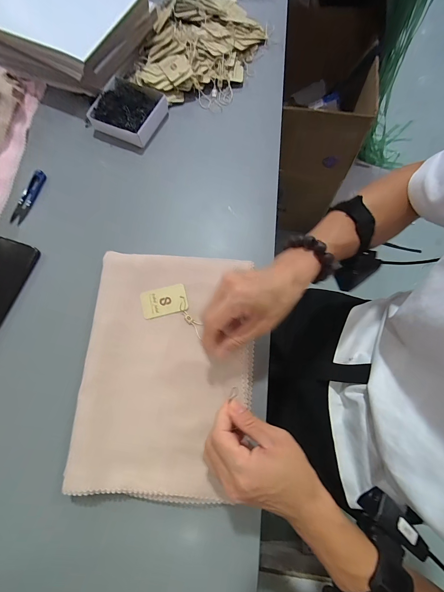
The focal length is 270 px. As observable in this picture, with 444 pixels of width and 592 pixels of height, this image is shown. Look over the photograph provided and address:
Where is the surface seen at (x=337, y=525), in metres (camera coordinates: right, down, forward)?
(0.108, 0.214, 0.229)

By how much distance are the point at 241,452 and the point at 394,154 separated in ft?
5.373

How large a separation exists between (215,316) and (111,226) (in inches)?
12.60

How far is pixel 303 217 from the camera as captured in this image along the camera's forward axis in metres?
1.142

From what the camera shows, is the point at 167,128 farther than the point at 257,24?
No

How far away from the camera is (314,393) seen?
42.2cm

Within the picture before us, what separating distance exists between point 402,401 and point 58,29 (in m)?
0.935

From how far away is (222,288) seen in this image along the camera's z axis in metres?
0.295

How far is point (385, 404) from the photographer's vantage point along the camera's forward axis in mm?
341

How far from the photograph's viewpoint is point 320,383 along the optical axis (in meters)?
0.425

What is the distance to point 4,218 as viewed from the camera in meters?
0.457

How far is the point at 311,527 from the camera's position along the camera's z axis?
0.233m

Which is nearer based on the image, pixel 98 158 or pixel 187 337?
pixel 187 337

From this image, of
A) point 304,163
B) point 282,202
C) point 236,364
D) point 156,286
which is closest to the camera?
point 236,364

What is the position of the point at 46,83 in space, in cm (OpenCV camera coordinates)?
(-33.6, -39.9, 55.9)

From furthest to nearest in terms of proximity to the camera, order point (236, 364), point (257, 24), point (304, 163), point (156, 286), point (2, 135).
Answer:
point (304, 163), point (257, 24), point (2, 135), point (156, 286), point (236, 364)

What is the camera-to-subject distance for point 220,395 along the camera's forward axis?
0.335 meters

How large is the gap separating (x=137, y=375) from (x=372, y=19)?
1.292 meters

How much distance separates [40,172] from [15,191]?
0.178 feet

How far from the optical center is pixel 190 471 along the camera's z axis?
1.015 feet

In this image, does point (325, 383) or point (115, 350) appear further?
point (325, 383)

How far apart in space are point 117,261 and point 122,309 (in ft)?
0.241

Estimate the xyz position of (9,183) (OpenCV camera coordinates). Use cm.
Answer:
(-36.8, -18.9, 48.9)
